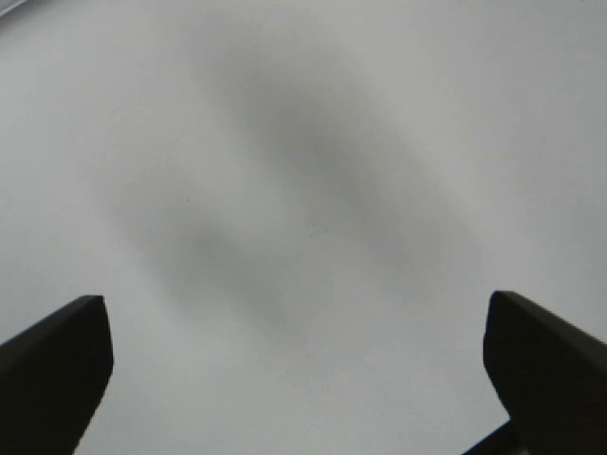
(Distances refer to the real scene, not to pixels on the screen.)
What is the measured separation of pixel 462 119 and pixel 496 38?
4.8 cm

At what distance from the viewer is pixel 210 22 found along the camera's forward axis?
0.24 metres

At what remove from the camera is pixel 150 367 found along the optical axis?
23.8 cm

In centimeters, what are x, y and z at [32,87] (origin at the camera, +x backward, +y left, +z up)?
(-24.1, 13.7, 6.1)

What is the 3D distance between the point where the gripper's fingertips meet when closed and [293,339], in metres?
0.12

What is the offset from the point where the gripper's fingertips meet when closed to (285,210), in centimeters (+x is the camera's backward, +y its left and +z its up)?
(-12.2, 0.8, 3.0)

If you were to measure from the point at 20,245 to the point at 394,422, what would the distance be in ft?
0.69

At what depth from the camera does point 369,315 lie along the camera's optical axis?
0.24 meters

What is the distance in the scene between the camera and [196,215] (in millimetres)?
241

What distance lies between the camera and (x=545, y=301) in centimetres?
24.9

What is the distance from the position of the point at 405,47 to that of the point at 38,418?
22.8 centimetres

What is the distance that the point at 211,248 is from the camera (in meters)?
0.24

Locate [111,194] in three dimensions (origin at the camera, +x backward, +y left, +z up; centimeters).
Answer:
(-24.0, 9.7, 0.6)

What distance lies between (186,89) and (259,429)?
0.18 meters

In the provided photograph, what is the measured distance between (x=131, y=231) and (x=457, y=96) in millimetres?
185

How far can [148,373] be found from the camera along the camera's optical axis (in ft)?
0.78

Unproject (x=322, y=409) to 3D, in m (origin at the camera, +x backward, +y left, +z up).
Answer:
(-0.240, -0.011, -0.103)

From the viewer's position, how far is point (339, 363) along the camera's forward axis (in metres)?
0.24

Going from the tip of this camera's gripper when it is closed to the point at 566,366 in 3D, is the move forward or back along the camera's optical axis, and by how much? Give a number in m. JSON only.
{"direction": "back", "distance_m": 0.031}

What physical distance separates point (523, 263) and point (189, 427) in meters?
0.19

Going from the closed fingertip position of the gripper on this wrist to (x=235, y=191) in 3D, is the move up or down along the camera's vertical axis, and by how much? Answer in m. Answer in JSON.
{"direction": "up", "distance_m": 0.040}

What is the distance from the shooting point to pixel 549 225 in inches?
9.82
